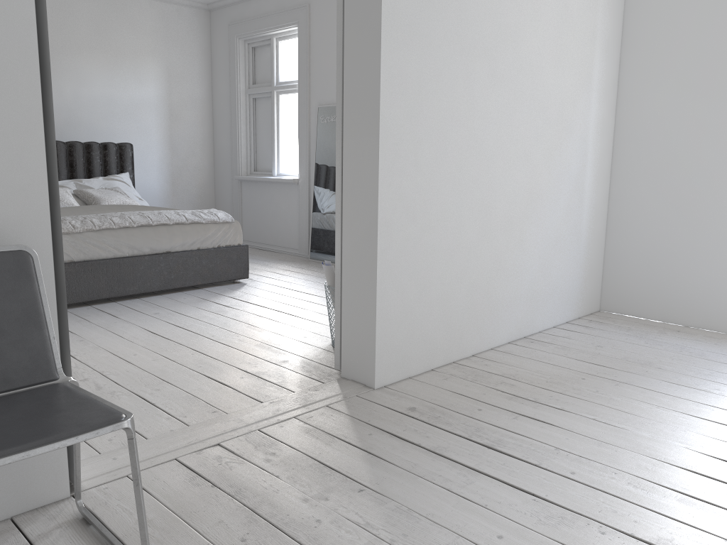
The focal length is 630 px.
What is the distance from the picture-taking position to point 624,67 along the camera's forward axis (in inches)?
163

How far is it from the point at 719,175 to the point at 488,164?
161 cm

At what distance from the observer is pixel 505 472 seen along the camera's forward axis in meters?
2.11

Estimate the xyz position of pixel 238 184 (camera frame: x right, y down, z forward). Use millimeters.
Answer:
(-1474, -1014, 7404)

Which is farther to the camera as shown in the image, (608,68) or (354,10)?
(608,68)

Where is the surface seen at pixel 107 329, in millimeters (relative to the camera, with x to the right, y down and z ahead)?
(-1542, 357, 3792)

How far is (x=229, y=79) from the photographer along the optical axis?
7284 mm

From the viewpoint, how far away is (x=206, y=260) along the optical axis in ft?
16.3

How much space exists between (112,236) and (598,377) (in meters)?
3.28

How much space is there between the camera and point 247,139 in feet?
24.0

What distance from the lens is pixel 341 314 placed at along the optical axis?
296 centimetres

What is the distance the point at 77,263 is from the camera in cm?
426

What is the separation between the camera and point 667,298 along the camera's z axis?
411cm

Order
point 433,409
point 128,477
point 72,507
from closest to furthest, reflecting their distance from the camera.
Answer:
point 72,507 → point 128,477 → point 433,409

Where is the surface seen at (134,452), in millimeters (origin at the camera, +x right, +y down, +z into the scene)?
(-510, 406, 1402)

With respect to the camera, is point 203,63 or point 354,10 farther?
point 203,63

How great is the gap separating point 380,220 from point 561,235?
1.65 meters

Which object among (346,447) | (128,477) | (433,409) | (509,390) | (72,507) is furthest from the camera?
(509,390)

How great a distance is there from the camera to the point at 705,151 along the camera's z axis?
12.7ft

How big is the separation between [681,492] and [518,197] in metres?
1.87

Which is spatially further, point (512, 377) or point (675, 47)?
point (675, 47)

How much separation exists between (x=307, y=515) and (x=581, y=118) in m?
3.04

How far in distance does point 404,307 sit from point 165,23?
5.64 metres
